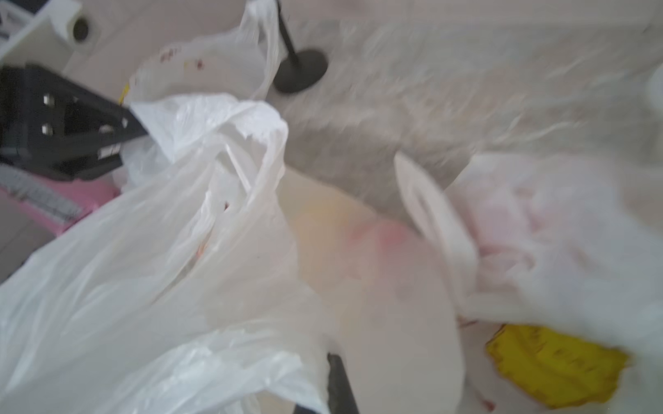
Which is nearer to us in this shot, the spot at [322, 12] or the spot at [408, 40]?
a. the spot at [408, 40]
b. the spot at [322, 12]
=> a. the spot at [408, 40]
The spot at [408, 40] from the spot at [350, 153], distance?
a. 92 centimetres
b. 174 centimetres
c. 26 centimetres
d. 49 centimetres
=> c. 26 centimetres
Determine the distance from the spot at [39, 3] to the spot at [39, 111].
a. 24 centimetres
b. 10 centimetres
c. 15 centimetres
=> b. 10 centimetres
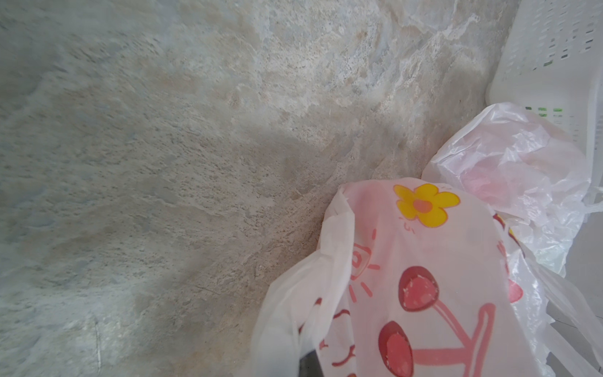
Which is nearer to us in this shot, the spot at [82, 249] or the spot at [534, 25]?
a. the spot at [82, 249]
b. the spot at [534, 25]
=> a. the spot at [82, 249]
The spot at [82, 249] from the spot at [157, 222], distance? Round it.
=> 3 centimetres
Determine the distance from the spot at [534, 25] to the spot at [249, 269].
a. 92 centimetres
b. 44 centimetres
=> b. 44 centimetres
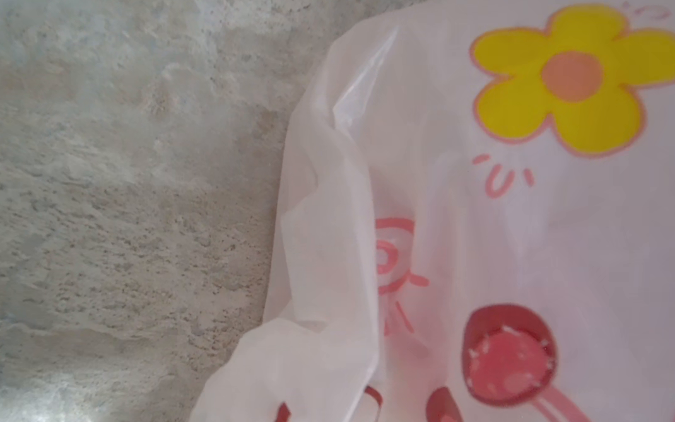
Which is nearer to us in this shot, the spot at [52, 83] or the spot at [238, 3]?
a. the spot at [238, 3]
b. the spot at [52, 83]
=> b. the spot at [52, 83]
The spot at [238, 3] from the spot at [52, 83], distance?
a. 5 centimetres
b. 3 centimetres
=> a. 5 centimetres
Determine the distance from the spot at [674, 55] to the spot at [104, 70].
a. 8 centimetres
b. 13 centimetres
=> b. 13 centimetres
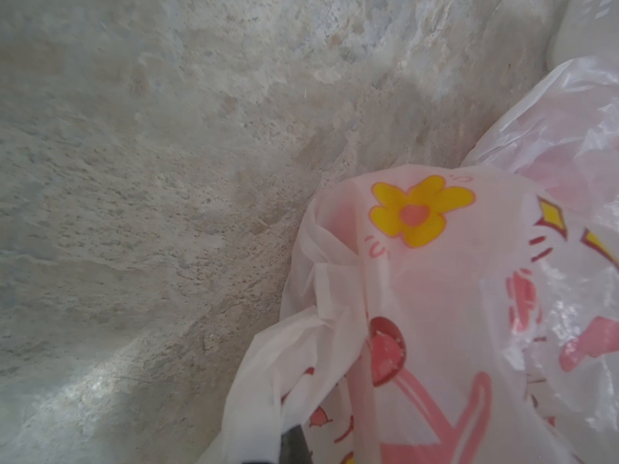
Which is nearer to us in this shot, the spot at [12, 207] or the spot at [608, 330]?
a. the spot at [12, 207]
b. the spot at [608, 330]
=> a. the spot at [12, 207]
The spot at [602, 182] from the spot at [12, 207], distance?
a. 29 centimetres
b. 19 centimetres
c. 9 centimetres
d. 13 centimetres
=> a. 29 centimetres
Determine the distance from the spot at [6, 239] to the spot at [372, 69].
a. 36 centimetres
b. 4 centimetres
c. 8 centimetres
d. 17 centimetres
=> d. 17 centimetres
